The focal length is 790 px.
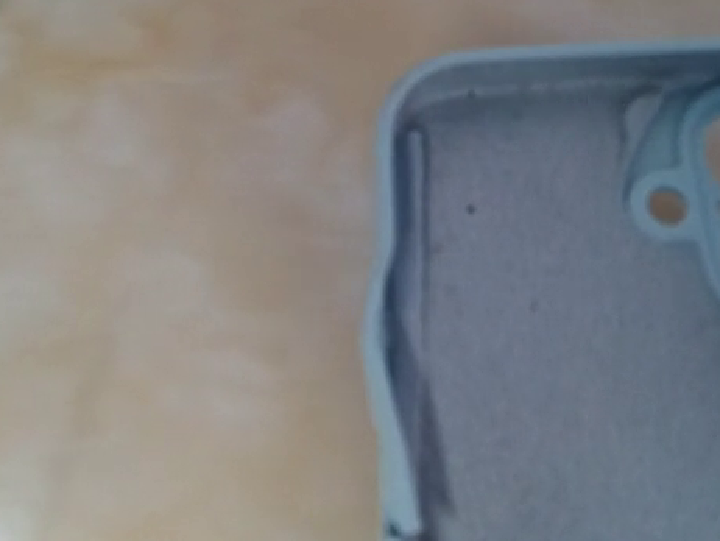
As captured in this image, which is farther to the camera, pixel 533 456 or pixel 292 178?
pixel 292 178

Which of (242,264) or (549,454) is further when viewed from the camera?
(242,264)

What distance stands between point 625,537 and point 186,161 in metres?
0.102

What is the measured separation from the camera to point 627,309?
110 millimetres

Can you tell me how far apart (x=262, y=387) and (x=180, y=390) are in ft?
0.047

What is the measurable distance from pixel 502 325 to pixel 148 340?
64mm

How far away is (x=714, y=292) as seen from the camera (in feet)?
0.362

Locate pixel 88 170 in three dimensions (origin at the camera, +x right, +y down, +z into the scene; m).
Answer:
(-0.053, -0.019, 0.151)

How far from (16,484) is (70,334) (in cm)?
2.8

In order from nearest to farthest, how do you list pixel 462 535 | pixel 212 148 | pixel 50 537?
1. pixel 462 535
2. pixel 50 537
3. pixel 212 148

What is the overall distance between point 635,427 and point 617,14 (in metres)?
0.092

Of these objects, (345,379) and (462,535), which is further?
(345,379)

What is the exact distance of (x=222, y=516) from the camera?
0.415ft

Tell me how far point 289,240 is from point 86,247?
0.039 m

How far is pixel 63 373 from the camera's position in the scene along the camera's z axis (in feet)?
0.449

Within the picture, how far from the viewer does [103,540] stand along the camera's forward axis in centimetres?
12.6

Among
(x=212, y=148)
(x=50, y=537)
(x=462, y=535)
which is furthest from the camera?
(x=212, y=148)

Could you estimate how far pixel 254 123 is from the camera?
5.98 inches

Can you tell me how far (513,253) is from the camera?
4.50 inches

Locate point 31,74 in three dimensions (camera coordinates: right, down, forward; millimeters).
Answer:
(-71, -42, 161)

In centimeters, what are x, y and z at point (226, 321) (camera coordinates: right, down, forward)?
(-2.3, 0.9, 13.8)

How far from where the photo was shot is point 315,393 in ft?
0.435

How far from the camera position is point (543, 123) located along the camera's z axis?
12.1 centimetres
